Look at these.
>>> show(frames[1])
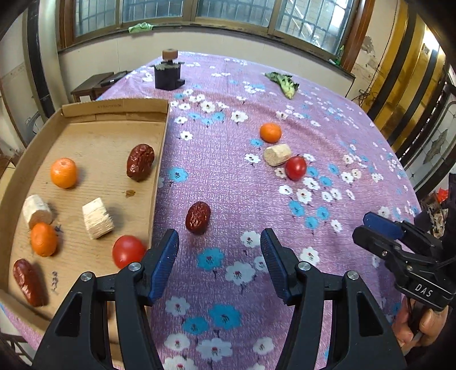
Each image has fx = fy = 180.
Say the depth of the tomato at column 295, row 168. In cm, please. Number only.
20.6
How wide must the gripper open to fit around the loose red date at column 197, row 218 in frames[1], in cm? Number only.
2.1
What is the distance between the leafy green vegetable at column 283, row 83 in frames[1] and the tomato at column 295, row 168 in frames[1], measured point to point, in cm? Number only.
36.1
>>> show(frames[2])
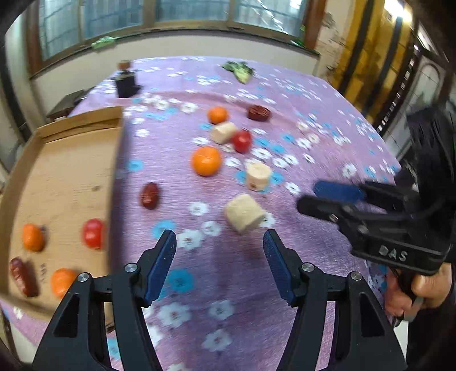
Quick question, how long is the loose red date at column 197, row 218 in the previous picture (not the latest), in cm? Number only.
3.1
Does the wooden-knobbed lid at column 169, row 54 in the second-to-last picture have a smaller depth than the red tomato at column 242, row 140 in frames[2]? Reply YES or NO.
NO
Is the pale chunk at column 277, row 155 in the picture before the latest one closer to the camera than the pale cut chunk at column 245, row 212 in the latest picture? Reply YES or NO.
NO
